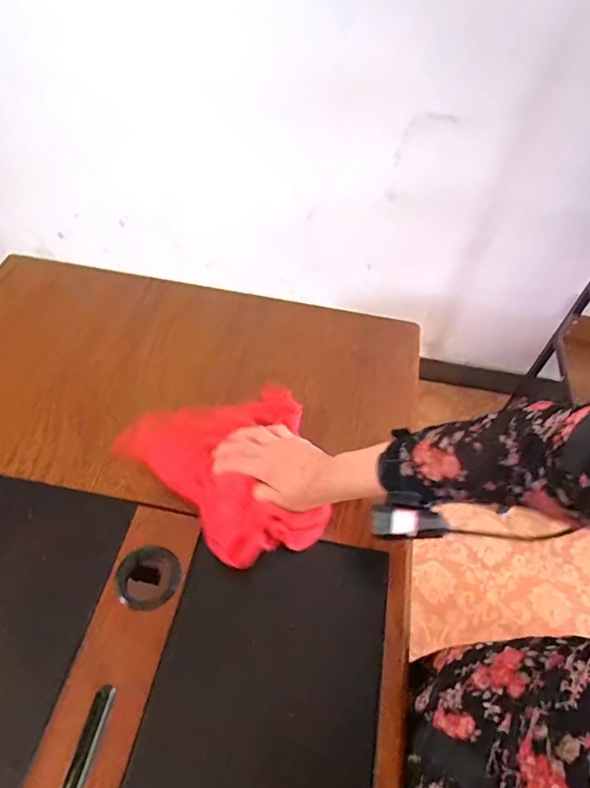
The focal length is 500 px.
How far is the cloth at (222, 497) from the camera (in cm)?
59.3
